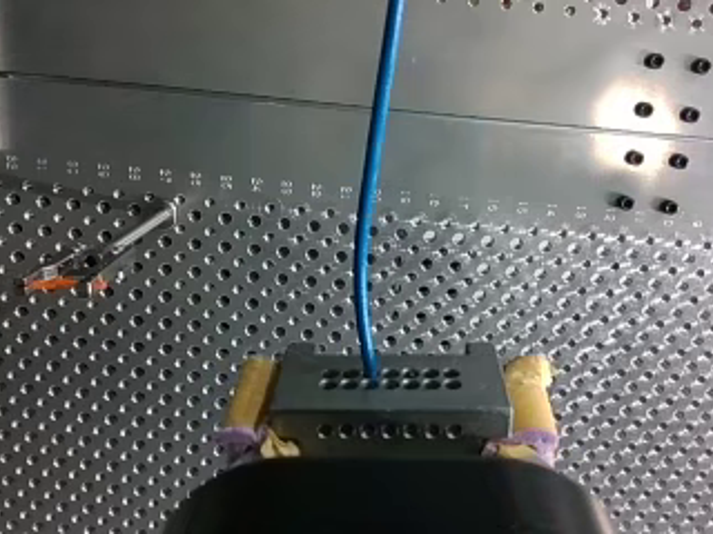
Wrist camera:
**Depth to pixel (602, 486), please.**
51.0 centimetres

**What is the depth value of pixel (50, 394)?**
49.9 centimetres

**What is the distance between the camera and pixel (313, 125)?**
43.9 centimetres

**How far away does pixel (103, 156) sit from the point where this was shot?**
44.9 centimetres

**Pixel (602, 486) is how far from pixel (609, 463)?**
2.0 centimetres

